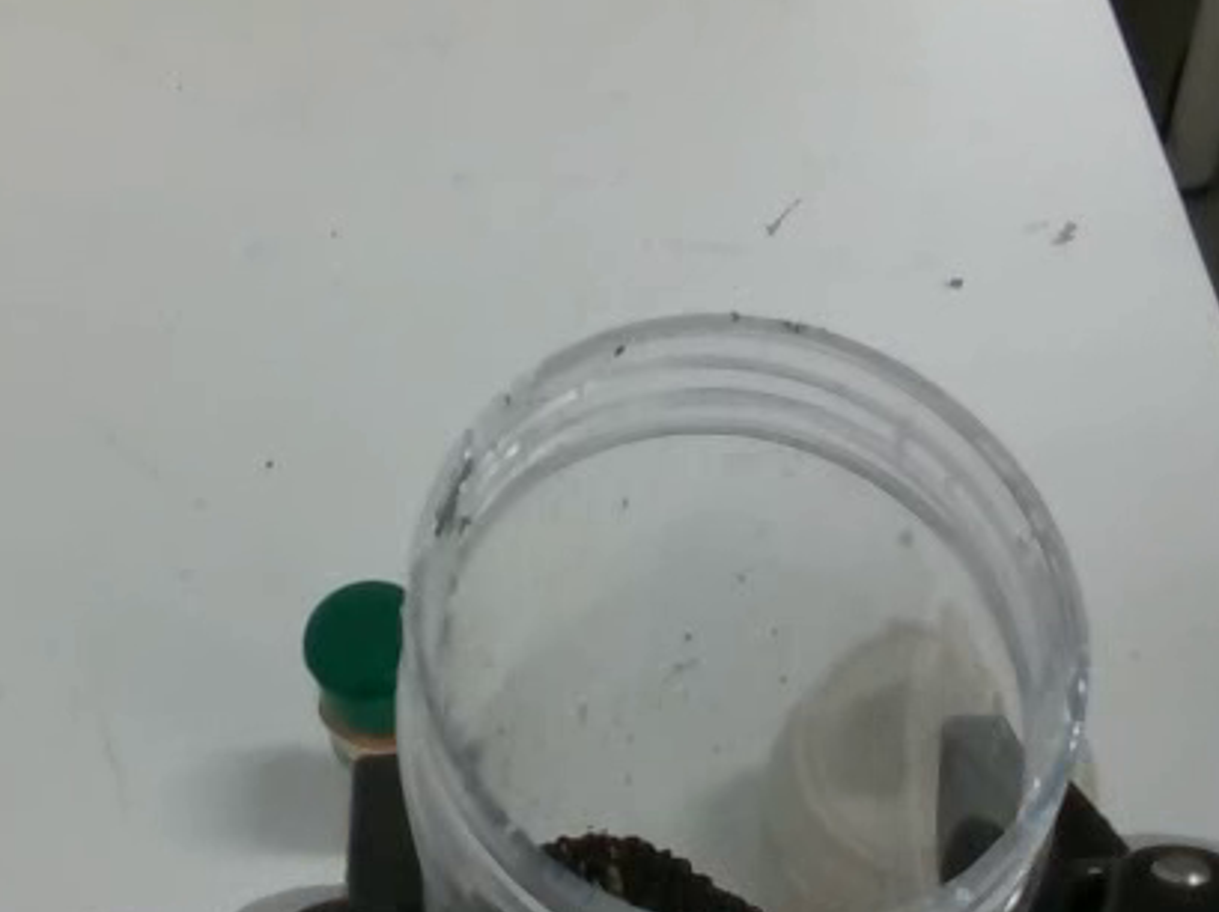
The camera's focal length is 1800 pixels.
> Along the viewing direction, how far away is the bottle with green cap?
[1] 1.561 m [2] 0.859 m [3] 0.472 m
3
